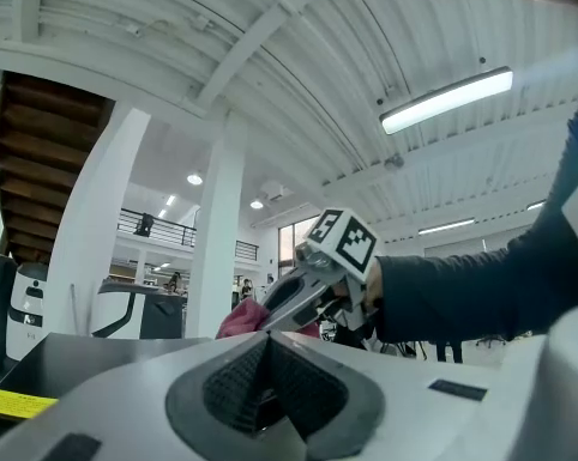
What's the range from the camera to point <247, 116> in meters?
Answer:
It's 1.60 m away.
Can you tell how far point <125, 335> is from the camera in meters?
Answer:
Roughly 0.84 m.
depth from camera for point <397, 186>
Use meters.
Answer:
It's 2.66 m away.
